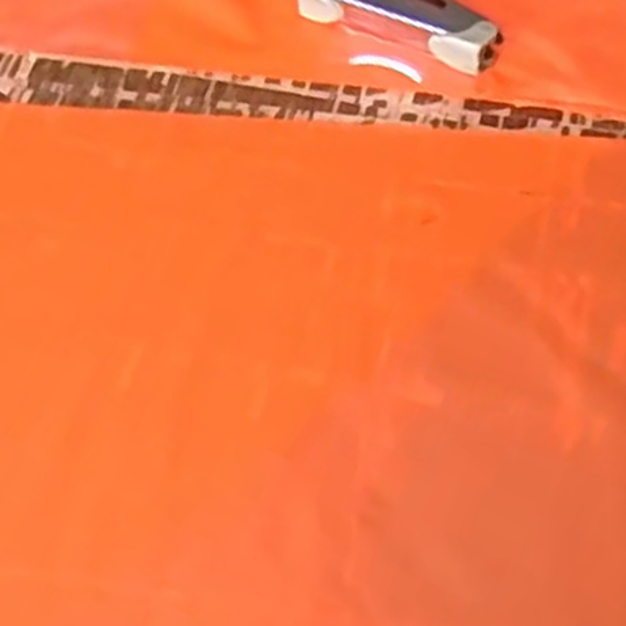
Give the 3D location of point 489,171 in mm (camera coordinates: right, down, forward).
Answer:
(72, -58, 394)

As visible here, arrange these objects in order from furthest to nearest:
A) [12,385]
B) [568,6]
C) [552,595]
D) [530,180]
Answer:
[568,6] → [530,180] → [12,385] → [552,595]

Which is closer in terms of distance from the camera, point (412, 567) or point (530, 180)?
point (412, 567)

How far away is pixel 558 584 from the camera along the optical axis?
0.30 metres

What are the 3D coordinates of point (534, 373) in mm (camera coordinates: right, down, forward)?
(78, 21, 339)

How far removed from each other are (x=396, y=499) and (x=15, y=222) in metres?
0.19

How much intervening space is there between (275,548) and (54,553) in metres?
0.07

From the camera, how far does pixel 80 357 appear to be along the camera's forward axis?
1.170 ft

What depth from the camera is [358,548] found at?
0.31 m

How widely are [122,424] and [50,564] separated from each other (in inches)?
2.02

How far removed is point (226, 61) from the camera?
0.44 meters

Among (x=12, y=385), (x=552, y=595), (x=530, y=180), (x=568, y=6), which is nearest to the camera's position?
(x=552, y=595)

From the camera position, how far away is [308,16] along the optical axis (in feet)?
1.46

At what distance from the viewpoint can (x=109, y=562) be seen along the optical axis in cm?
31.4

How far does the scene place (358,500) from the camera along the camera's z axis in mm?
321

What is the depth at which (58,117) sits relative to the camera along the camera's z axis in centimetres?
42.9

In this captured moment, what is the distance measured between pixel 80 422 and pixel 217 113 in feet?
0.50

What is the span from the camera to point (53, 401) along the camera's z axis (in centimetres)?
34.9

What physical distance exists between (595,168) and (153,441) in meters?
0.21

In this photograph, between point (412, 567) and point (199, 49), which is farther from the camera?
point (199, 49)

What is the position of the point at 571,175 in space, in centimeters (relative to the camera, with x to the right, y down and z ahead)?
(10.5, -5.6, 39.1)

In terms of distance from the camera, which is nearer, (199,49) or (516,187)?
(516,187)

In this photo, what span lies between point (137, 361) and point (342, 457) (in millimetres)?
83
